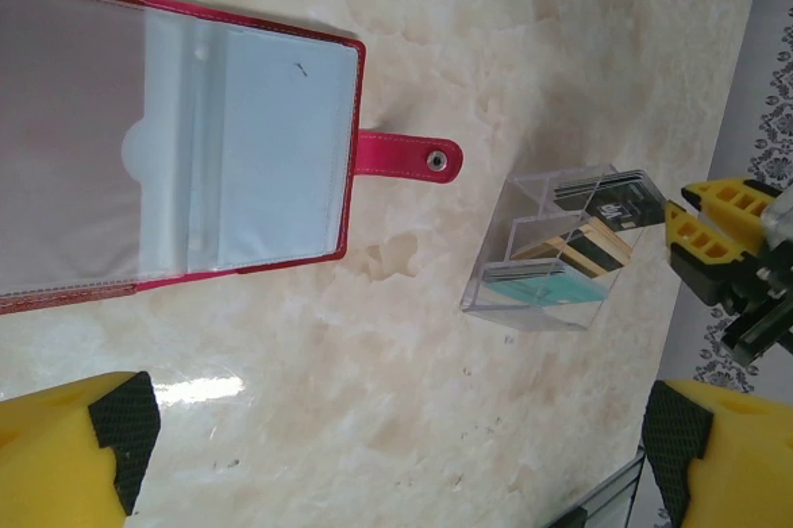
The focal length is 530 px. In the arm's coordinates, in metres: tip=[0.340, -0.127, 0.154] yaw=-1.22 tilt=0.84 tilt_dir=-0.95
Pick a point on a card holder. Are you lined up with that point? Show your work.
Card holder: at (162, 137)
Where the gripper would land if lowered vertically: (118, 242)
Error right in the picture ≈ 0.018 m
Error up in the picture ≈ 0.035 m
Picture right, in the arm's axes = (cos(yaw), sin(yaw)) = (cos(-1.22), sin(-1.22)) = (0.344, -0.939)
Picture up, in the arm's axes = (-sin(yaw), cos(yaw)) = (0.939, 0.344)
Move = error right × picture right + error up × picture up = 0.018 × (0.344, -0.939) + 0.035 × (0.939, 0.344) = (0.039, -0.005) m
Goal = tip + move = (0.340, -0.127) + (0.039, -0.005) = (0.379, -0.132) m
Distance to move = √(0.039² + (-0.005)²) = 0.039 m
Lined up (within 0.02 m)? 0.039 ≥ 0.02, so no
